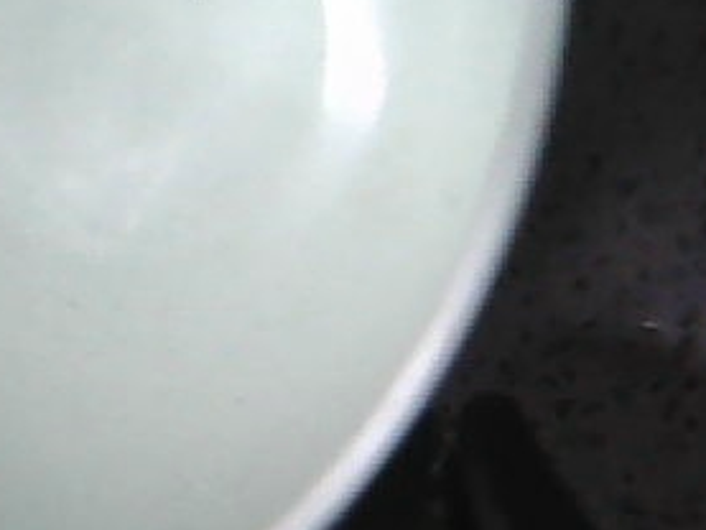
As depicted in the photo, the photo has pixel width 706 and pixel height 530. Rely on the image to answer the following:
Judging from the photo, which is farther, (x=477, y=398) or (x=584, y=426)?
(x=584, y=426)

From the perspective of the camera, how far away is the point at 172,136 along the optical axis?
157mm

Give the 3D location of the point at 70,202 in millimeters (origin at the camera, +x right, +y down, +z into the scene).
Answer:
(-35, -8, 161)

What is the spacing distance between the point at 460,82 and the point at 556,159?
24 millimetres

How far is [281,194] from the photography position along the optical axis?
15.2 cm

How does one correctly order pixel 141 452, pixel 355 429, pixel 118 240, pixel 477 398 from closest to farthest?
pixel 355 429, pixel 477 398, pixel 141 452, pixel 118 240

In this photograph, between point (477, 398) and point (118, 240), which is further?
point (118, 240)

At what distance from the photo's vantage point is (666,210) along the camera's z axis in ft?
0.462

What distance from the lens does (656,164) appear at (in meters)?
0.142

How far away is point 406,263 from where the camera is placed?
5.03 inches

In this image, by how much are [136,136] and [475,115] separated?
5.7 centimetres

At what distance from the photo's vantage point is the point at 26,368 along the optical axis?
152 millimetres

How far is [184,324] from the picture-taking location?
0.150 metres

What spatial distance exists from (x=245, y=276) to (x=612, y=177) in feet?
0.147

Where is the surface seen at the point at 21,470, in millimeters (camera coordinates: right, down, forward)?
(-35, 22, 140)

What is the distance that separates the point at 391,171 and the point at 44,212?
0.047 m

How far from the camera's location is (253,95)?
0.505ft

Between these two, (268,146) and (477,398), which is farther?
(268,146)

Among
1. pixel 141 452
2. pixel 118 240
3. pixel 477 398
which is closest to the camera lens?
pixel 477 398

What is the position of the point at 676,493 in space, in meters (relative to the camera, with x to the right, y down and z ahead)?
(0.036, 0.025, 0.140)

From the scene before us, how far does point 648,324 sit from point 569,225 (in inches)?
0.57

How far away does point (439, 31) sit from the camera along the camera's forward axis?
0.134 m

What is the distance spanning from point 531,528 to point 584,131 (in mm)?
65
